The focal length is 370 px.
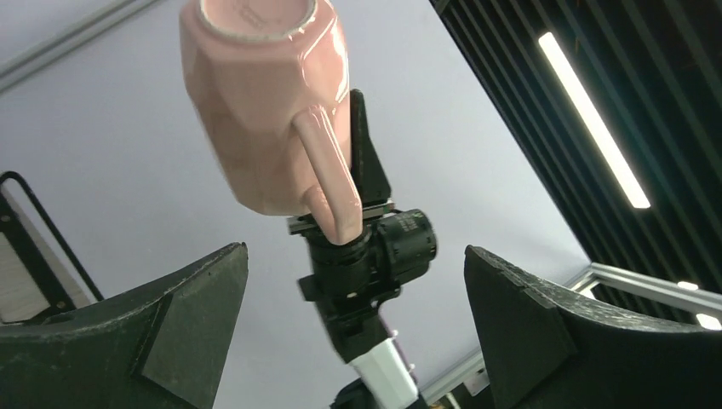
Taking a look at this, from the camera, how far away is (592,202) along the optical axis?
2812mm

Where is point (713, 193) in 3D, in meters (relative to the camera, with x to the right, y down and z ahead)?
(1.985, -0.073, 2.046)

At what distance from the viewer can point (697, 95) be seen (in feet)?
6.079

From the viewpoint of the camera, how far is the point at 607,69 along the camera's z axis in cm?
214.1

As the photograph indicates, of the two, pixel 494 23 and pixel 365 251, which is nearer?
pixel 365 251

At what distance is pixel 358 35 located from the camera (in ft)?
2.605

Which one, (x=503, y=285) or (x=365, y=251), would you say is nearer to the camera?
(x=503, y=285)

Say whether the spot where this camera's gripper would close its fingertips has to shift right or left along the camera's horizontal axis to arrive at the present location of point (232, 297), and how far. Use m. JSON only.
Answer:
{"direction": "left", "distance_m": 0.044}

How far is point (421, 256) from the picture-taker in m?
0.355

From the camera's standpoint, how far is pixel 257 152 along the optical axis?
0.169m

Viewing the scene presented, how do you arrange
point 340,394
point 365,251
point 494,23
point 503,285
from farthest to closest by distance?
point 494,23 > point 340,394 > point 365,251 > point 503,285

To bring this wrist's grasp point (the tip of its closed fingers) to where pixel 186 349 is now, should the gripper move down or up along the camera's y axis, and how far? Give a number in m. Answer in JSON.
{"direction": "down", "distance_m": 0.020}

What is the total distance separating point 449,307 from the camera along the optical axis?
819 millimetres

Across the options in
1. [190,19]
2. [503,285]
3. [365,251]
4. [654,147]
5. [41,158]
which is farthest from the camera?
[654,147]

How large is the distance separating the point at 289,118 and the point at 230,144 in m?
0.036

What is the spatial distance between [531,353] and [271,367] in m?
0.794

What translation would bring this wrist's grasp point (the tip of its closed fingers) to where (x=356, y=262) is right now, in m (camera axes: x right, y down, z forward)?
(-0.001, 0.031, 0.170)

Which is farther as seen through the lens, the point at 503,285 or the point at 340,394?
the point at 340,394

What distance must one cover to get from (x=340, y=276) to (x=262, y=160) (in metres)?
0.175

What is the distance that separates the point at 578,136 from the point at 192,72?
297.0cm

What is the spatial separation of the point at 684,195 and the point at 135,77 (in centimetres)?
286.2

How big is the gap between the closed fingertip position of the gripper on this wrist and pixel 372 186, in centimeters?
10.3

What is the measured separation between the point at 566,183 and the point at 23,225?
3.266 meters

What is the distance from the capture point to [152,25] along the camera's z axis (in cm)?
74.8

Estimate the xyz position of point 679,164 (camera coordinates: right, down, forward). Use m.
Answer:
(1.810, -0.239, 2.068)

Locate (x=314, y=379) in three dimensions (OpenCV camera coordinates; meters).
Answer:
(-0.100, 0.374, 0.795)

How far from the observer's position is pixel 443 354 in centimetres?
81.6
